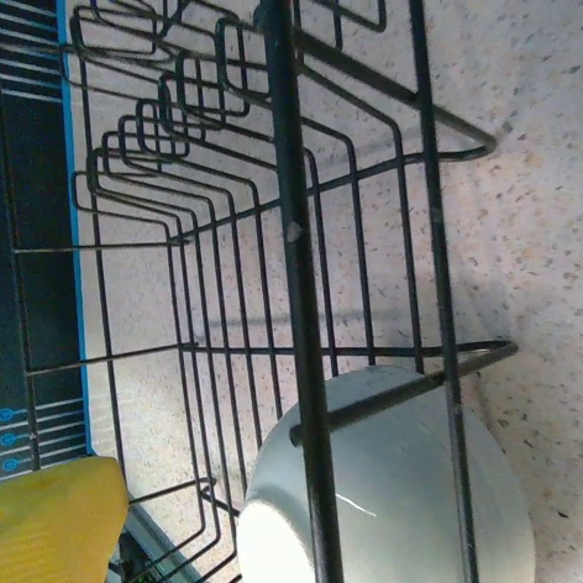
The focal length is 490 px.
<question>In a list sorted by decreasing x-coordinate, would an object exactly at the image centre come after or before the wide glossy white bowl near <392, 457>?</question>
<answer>after</answer>
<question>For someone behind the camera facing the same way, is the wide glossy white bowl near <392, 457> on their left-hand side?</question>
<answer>no</answer>
